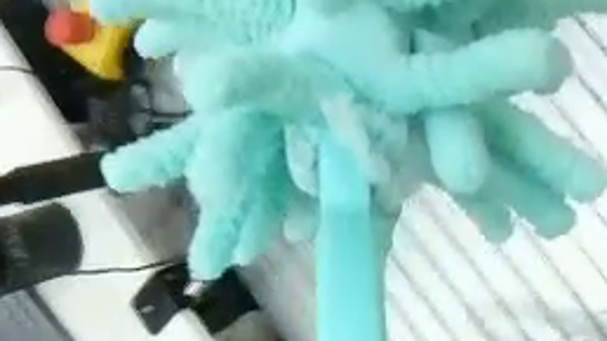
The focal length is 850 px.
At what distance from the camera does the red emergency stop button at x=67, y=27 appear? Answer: 33 inches
